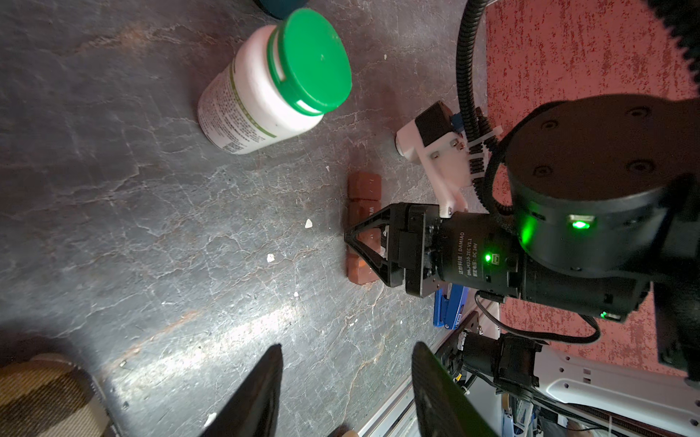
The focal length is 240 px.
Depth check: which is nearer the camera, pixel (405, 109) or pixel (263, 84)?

pixel (263, 84)

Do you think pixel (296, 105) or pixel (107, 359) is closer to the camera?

pixel (296, 105)

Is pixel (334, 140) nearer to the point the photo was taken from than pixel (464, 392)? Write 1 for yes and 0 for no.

1

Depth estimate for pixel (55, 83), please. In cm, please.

12.7

